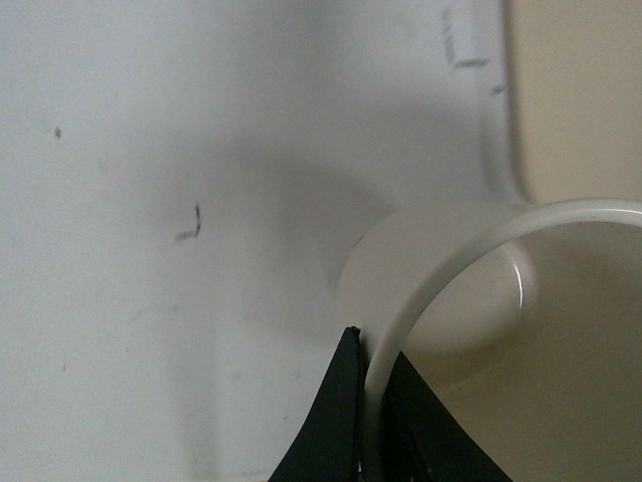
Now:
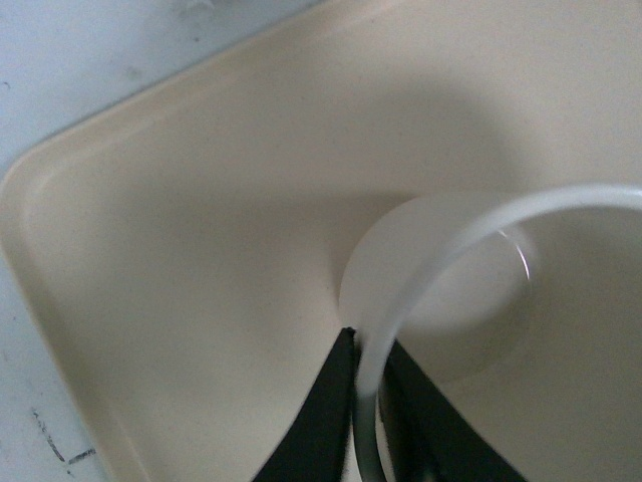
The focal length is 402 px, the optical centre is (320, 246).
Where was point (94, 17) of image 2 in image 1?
out of view
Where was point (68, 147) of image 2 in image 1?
out of view
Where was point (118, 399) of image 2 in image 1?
[545, 14]
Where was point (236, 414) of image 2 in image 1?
[627, 62]
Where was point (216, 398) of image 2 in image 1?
[617, 44]
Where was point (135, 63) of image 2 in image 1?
out of view
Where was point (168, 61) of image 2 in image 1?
out of view
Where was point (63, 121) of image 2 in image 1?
out of view
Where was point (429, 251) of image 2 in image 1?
moved
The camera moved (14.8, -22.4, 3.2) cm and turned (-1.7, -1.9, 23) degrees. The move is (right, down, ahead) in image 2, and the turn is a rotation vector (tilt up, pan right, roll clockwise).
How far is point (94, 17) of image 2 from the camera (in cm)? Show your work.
Match in image 1: out of view, so can't triangulate
Depth ≈ 16.6 cm
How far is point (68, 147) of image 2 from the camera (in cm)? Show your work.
Match in image 1: out of view, so can't triangulate
Depth ≈ 16.0 cm
